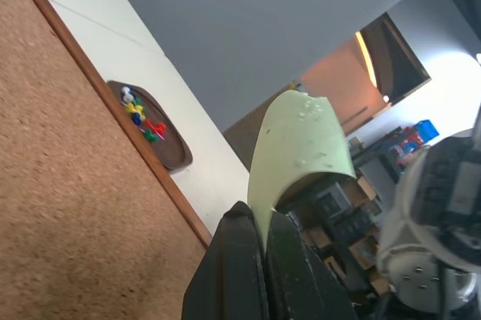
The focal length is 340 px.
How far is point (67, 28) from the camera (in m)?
0.25
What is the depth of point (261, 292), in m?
0.06
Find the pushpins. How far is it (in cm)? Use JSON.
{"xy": [137, 119], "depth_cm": 26.7}
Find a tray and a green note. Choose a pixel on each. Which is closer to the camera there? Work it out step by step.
Tray: at (163, 142), depth: about 30.5 cm
Green note: at (299, 156), depth: about 7.8 cm
Comparison: 7.8 < 30.5
Closer: green note
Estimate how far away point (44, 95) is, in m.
0.18
